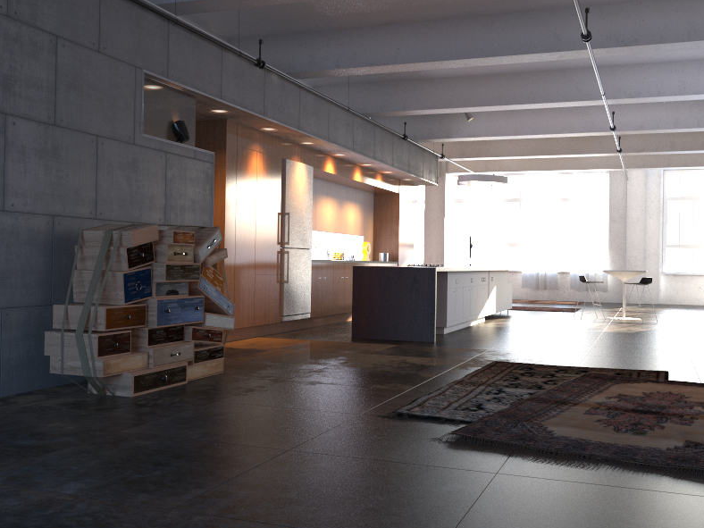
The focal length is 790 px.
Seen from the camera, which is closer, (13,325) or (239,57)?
(13,325)

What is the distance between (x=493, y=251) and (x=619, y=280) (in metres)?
3.64

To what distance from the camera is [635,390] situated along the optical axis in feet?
20.5

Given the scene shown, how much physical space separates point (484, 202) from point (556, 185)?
212 centimetres

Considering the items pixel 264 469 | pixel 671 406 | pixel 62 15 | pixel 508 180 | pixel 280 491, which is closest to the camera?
pixel 280 491

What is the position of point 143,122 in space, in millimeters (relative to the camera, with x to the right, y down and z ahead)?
(-1943, -1314, 7342)

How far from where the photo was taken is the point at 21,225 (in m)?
5.80

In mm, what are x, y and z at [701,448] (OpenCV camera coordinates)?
(1880, 994, 4270)

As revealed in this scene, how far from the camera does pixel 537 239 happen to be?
2318cm

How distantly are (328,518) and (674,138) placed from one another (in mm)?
15684

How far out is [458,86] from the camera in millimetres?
12438

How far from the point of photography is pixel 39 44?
5937 millimetres

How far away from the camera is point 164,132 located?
767cm

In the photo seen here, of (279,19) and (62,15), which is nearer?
(62,15)

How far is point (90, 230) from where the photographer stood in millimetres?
6025

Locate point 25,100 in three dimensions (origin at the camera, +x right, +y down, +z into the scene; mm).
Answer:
(-2409, -1206, 5812)

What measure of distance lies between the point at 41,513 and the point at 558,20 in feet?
26.1

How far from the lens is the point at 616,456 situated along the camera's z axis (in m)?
4.15

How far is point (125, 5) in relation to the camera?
6.89m

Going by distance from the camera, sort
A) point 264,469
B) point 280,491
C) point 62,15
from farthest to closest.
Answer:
point 62,15 > point 264,469 > point 280,491

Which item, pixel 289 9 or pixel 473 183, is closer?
pixel 289 9

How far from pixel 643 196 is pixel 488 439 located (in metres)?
19.3

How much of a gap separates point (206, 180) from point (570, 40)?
174 inches
